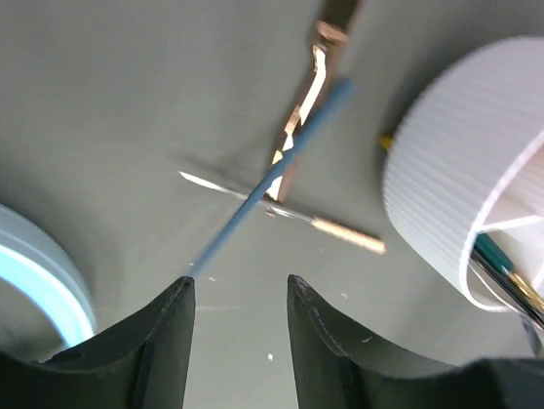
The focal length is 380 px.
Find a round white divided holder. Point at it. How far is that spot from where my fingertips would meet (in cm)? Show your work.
Where the fingertips would meet: pixel (239, 284), depth ≈ 14.9 cm
Round white divided holder: pixel (464, 170), depth ≈ 18.6 cm
Forward = object depth - fingertip depth = 18.6 - 14.9 = 3.7 cm
Right of the fingertips ≈ 11.1 cm
Down from the fingertips ≈ -5.1 cm
Straight-line distance = sqrt(forward^2 + right^2 + down^2) = sqrt(3.7^2 + 11.1^2 + (-5.1)^2) = 12.8 cm
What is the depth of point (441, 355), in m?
0.46
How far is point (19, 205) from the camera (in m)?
0.21
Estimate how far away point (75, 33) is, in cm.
17.1
